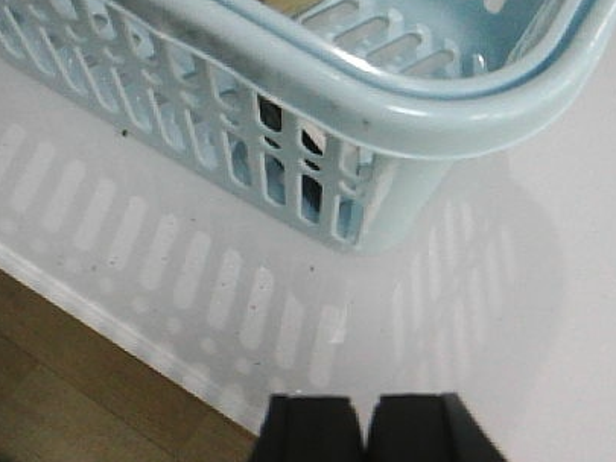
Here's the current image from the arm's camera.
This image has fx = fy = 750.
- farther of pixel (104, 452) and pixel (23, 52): Pixel (104, 452)
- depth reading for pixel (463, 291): 15 inches
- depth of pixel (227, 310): 15 inches
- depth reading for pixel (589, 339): 15 inches
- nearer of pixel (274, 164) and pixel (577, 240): Pixel (274, 164)
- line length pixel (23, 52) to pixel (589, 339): 13 inches
